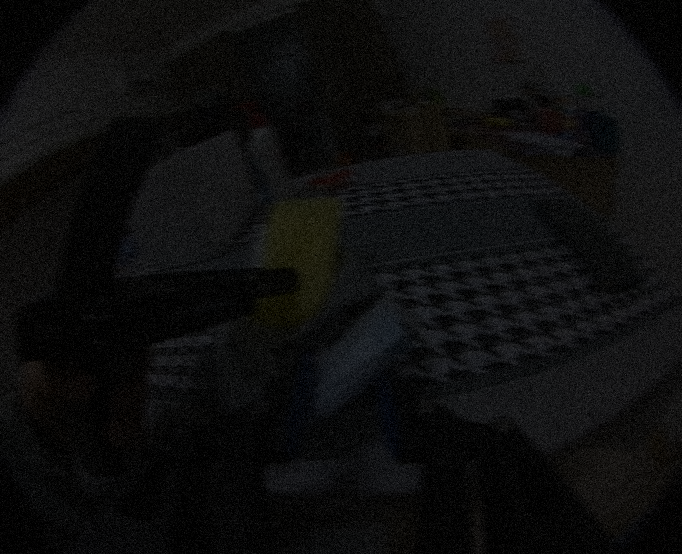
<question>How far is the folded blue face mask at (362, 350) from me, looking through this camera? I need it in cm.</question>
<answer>10</answer>
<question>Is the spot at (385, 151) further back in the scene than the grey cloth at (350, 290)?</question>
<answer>yep</answer>
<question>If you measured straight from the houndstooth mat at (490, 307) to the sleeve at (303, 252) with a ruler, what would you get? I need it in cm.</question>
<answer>15</answer>
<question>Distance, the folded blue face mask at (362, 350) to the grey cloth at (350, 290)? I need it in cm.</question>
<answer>9</answer>
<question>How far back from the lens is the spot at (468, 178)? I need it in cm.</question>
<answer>36</answer>
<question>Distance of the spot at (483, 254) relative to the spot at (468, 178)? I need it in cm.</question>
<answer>22</answer>
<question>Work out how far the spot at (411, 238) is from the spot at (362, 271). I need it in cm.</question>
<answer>10</answer>
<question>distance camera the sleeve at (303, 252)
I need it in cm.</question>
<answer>19</answer>
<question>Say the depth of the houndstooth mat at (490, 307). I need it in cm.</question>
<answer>17</answer>
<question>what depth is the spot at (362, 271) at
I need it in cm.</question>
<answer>20</answer>
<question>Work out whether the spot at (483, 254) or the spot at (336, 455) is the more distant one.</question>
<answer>spot at (483, 254)</answer>
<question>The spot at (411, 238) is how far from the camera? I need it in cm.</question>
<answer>26</answer>
